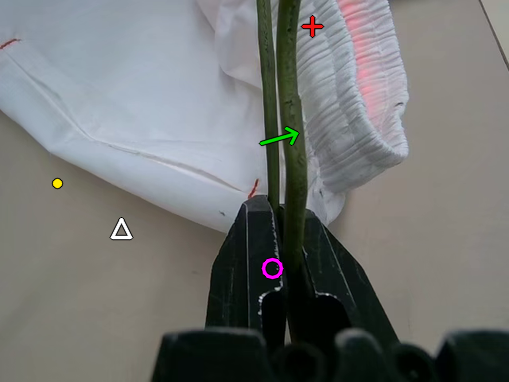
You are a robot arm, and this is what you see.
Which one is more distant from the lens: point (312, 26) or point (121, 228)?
Point (121, 228)
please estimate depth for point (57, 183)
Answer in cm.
14.0 cm
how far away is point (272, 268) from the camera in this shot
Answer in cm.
6.1 cm
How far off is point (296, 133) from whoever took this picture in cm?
6.1 cm
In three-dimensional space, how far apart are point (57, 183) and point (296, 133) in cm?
12.4 cm
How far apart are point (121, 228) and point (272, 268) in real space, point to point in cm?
9.9 cm
